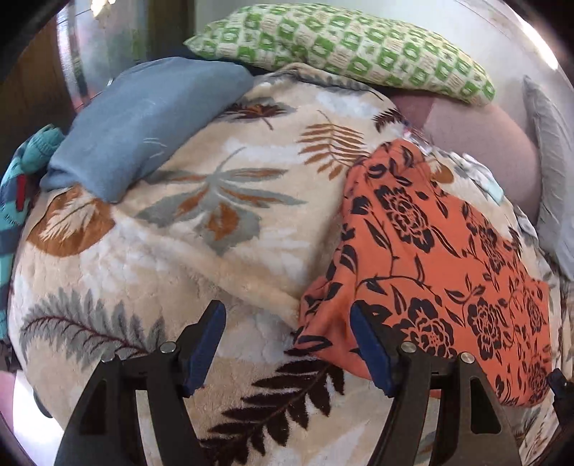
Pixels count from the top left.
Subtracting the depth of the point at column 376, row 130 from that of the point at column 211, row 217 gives -14.2 cm.
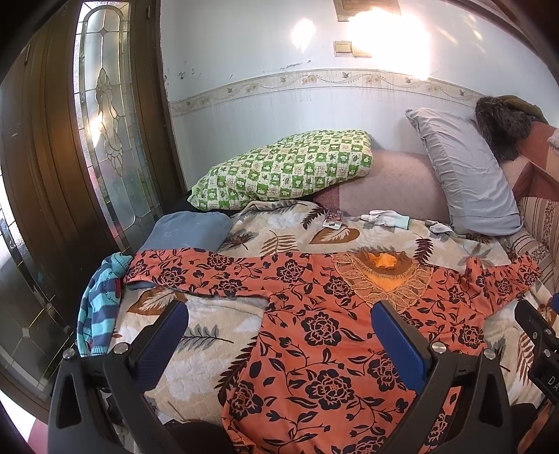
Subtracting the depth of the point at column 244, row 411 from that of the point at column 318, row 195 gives 53.5 cm.
